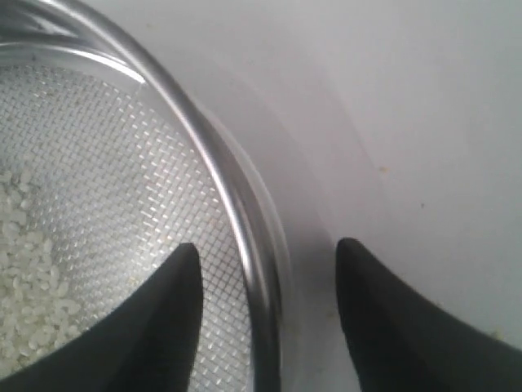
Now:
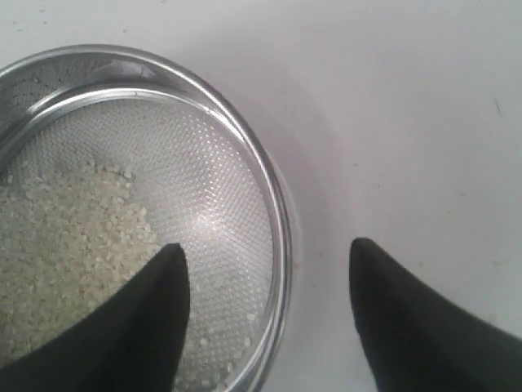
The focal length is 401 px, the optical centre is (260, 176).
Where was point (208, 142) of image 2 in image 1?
[146, 134]
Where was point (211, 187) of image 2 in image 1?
[151, 207]
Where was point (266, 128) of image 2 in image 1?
[239, 109]
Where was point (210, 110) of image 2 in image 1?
[145, 81]
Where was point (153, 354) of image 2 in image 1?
on the gripper
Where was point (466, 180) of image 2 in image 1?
out of view
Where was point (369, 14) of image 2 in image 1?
out of view
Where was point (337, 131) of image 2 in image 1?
[355, 113]
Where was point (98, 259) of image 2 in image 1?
out of view
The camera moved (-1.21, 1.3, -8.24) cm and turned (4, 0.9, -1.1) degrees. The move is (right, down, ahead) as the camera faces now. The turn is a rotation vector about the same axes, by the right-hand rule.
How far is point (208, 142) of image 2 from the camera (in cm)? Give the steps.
Same point in image 1: (146, 134)
Lens distortion: small
Corrected for the turn = (146, 134) rotated by (-4, -0.9, 1.1) degrees = (140, 160)
Parallax in x = 140 - 208 = -68 px
Pixels from centre = 140 - 260 = -120 px
Depth = (focal length * move right - pixels from centre * move ahead) / parallax = (401 * (-1.21) - (-120) * (-8.24)) / (-68) = (-485.21 - 988.8) / (-68) = -1474.01 / (-68) = 21.7 cm
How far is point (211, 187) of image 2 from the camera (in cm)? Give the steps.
Same point in image 1: (151, 207)
Lens distortion: small
Corrected for the turn = (151, 207) rotated by (-4, -0.9, 1.1) degrees = (142, 233)
Parallax in x = 142 - 211 = -69 px
Pixels from centre = 142 - 260 = -118 px
Depth = (focal length * move right - pixels from centre * move ahead) / parallax = (401 * (-1.21) - (-118) * (-8.24)) / (-69) = (-485.21 - 972.32) / (-69) = -1457.53 / (-69) = 21.1 cm
